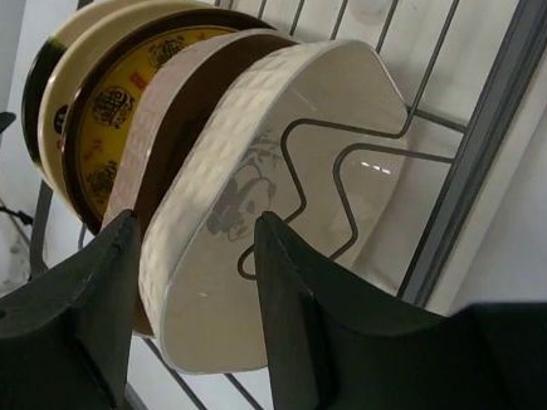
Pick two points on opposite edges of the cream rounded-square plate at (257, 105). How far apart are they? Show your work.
Real size: about 14.2 cm
Opposite edges: (178, 369), (366, 44)
Size in pixels = sqrt((366 - 178)^2 + (369 - 44)^2) = 375 px
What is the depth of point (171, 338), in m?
0.180
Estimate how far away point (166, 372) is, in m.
0.461
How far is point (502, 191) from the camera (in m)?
0.244
